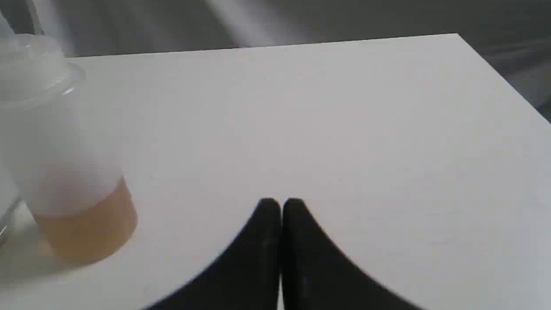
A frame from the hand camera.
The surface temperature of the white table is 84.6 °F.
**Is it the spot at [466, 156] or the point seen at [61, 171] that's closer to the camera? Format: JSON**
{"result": "point seen at [61, 171]"}

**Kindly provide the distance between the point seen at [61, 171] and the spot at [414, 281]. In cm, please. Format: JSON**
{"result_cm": 26.9}

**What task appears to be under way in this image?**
The specific task is not clear, as the gripper is not holding anything visible.

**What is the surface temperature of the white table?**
The surface temperature of the white table is 84.6 °F.

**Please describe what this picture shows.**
The picture shows a mostly bare white tabletop with a translucent container of amber-brown contents at the left and the dark tips of a gripper at the bottom edge.

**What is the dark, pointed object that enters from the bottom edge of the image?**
It appears to be the pair of fingers of the gripper.

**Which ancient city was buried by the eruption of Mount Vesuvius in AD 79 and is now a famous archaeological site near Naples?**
Pompeii

